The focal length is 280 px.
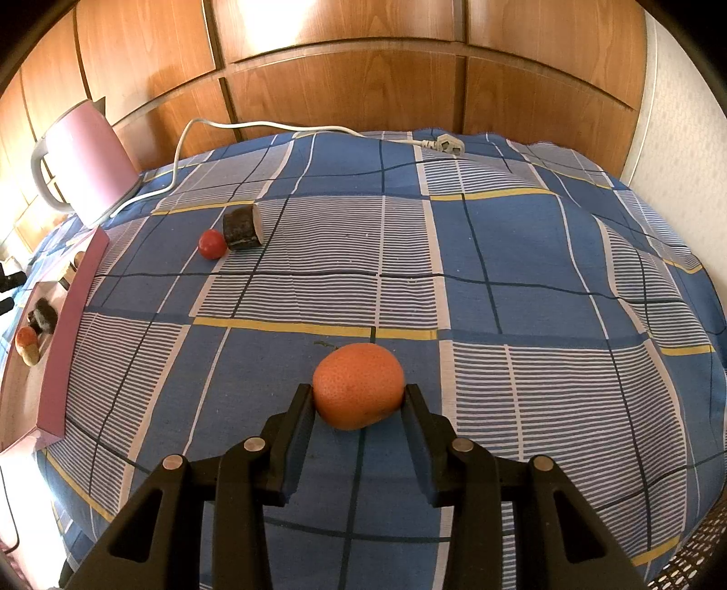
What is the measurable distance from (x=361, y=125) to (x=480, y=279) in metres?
0.359

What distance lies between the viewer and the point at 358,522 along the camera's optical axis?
9.6 cm

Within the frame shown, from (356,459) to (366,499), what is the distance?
19 millimetres

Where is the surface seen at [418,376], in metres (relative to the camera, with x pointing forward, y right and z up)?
(0.140, 0.031, -0.031)

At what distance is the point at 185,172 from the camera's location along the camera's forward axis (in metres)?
0.350

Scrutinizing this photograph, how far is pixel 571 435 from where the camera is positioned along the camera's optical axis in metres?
0.108

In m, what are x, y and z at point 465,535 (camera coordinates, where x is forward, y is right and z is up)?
(0.043, 0.023, -0.047)

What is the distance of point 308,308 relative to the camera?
0.565 ft

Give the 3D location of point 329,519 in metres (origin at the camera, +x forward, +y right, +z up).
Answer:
(0.097, -0.012, -0.087)

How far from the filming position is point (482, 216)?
0.220m

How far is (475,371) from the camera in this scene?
138 mm

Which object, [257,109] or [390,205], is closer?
[390,205]

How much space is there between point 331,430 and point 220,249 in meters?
0.170

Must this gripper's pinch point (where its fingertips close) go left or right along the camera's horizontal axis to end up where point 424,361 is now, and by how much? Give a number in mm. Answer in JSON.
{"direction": "right", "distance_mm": 34}

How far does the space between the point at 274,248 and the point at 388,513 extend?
0.648 ft

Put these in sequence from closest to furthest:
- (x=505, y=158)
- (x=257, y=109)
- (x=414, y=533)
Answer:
1. (x=414, y=533)
2. (x=505, y=158)
3. (x=257, y=109)

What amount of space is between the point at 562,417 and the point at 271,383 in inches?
6.38

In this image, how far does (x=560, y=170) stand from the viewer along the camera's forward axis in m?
0.291

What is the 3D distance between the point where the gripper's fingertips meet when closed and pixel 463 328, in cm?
7.2

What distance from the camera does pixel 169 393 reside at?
5.43 inches

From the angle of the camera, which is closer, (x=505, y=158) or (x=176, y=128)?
(x=505, y=158)

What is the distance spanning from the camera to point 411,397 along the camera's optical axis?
4.06 inches

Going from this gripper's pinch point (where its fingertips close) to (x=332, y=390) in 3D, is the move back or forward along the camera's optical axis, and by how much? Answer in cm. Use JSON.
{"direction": "back", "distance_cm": 2.4}

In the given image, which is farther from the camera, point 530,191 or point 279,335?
point 530,191

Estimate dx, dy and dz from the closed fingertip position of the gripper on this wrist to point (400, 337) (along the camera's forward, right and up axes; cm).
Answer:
(2.6, 2.3, 2.5)

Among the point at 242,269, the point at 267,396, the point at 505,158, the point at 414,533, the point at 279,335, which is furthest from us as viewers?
the point at 505,158

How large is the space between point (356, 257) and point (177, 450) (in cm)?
17.1
